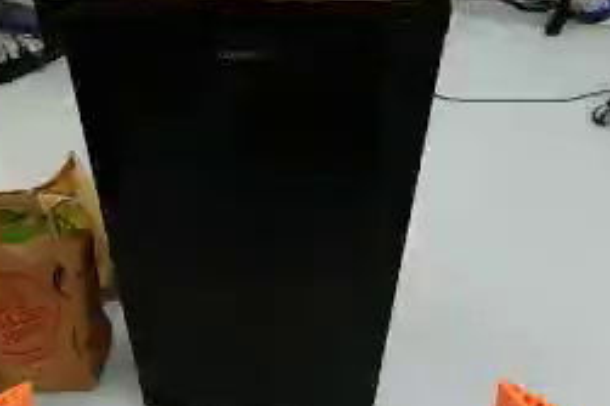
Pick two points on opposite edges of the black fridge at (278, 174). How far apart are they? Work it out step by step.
Physical size ≈ 43.7 cm
Edge pixels: (91, 169), (417, 178)
Size in pixels = √((417 − 91)² + (178 − 169)²) = 326 px
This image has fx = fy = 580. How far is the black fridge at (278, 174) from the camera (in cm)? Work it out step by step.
Distance from the camera = focal length × physical size ÷ size in pixels = 580 × 43.7 ÷ 326 = 77.7 cm
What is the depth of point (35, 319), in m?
1.114
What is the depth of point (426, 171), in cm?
181.5
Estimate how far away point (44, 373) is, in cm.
115.5
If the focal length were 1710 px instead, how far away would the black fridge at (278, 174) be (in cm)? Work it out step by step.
Distance from the camera = focal length × physical size ÷ size in pixels = 1710 × 43.7 ÷ 326 = 229.2 cm
